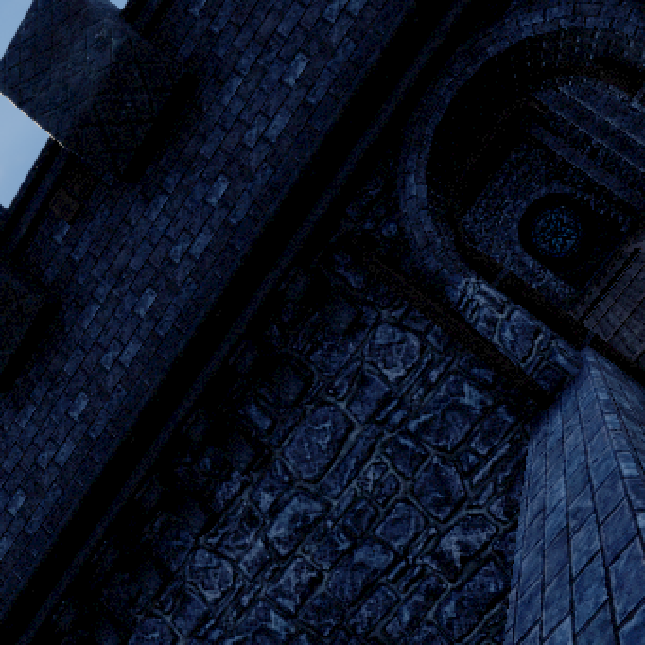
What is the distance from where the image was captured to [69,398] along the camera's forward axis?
7506mm

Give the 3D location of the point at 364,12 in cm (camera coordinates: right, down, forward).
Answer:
(42, -307, 570)

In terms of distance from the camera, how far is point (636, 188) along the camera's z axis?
20.9m

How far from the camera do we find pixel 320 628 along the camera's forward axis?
7.21 m

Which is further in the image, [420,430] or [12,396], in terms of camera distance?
[12,396]

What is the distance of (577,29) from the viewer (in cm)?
537

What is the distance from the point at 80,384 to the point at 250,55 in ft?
13.7

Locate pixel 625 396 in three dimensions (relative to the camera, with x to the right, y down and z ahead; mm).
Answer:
(2485, 595, 4739)

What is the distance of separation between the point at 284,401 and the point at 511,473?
8.29ft

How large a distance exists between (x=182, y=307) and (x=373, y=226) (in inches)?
88.7

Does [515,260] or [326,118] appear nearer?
[326,118]

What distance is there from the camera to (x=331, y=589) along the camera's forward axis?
7.10 metres

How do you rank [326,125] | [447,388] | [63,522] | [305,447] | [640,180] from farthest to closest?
[640,180], [63,522], [305,447], [447,388], [326,125]

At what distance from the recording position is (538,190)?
22216 millimetres

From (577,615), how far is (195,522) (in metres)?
5.77

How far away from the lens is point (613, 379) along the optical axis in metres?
5.23

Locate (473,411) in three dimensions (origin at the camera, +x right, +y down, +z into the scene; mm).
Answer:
(1605, 905, 6259)

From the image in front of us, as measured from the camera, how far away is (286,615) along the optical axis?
7345mm

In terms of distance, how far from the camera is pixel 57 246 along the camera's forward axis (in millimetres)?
7337

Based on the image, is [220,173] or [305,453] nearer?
[220,173]

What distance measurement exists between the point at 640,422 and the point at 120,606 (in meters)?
6.77

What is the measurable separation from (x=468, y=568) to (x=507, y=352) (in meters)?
2.37

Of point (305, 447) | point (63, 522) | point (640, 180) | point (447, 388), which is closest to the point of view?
point (447, 388)
